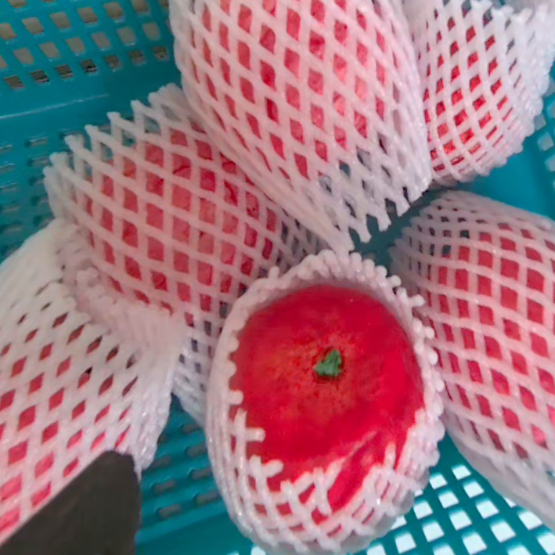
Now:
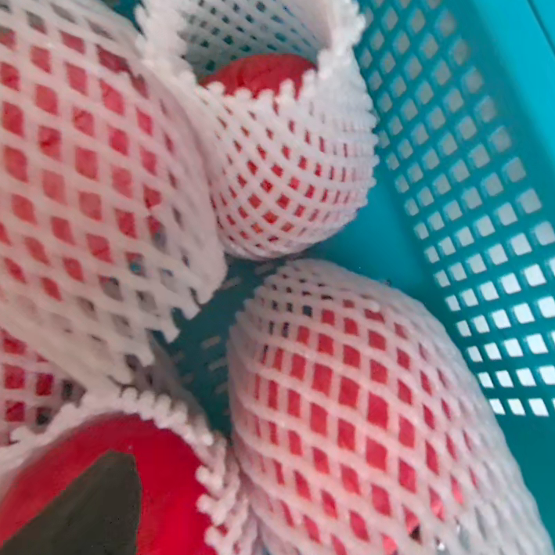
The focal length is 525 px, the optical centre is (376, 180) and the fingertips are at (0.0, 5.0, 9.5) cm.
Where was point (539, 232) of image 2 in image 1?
out of view
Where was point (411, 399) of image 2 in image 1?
out of view
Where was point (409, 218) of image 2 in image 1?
[548, 173]
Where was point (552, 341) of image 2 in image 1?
out of view
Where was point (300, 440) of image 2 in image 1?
[473, 333]
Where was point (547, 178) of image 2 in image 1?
out of view
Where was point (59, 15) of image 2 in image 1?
out of view
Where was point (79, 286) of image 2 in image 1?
[324, 166]
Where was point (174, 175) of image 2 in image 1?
[397, 88]
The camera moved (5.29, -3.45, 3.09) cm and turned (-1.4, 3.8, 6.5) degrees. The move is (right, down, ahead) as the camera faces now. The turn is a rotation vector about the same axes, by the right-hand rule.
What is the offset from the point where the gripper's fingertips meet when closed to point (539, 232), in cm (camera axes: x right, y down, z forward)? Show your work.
Same point in image 1: out of view, so can't triangulate
Depth: about 17.1 cm
Right of the camera = (x - centre x) * depth / focal length = (539 - 376) * 17.1 / 525 = 5.3 cm
Down from the camera = (y - centre y) * depth / focal length = (232 - 180) * 17.1 / 525 = 1.7 cm
From the fingertips = (right, down, depth) - fingertips = (5.3, 1.7, 17.1) - (0.0, 5.0, 9.5) = (5.3, -3.3, 7.6) cm
Would closing now pinch that exact spot? no
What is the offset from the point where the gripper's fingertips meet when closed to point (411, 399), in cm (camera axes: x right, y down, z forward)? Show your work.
Same point in image 1: out of view, so can't triangulate
Depth: about 15.1 cm
Right of the camera: about 1.0 cm
Down from the camera: about 5.9 cm
From the fingertips = (right, down, depth) - fingertips = (1.0, 5.9, 15.1) - (0.0, 5.0, 9.5) = (1.0, 0.9, 5.6) cm
Would closing now pinch that exact spot? no
